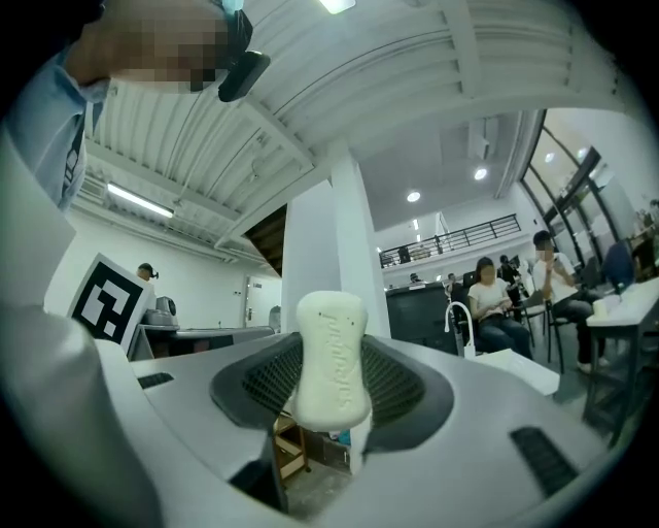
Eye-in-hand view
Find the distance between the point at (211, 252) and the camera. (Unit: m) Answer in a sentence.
The point at (211, 252) lies at roughly 2.94m from the camera.

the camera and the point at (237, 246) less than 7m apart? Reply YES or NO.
YES

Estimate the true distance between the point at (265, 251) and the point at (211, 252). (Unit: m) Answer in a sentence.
The distance of the point at (265, 251) from the point at (211, 252) is about 1.37m.

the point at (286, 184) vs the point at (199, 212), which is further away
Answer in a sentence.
Of the pair the point at (286, 184) and the point at (199, 212), the one farther out is the point at (199, 212).

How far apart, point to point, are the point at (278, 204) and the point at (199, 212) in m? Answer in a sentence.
The point at (278, 204) and the point at (199, 212) are 1.57m apart.

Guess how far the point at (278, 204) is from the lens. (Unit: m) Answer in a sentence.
The point at (278, 204) sits 1.94m from the camera.

